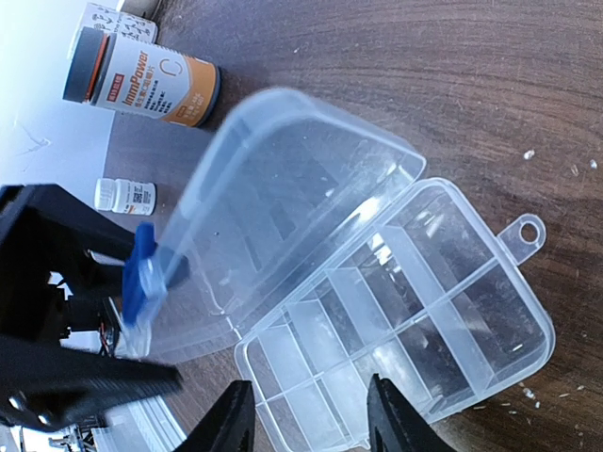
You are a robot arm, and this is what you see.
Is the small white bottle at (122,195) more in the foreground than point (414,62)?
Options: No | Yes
No

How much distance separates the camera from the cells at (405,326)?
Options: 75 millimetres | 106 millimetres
106 millimetres

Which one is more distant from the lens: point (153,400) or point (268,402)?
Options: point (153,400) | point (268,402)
point (153,400)

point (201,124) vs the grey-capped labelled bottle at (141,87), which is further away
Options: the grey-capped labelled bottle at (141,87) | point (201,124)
point (201,124)

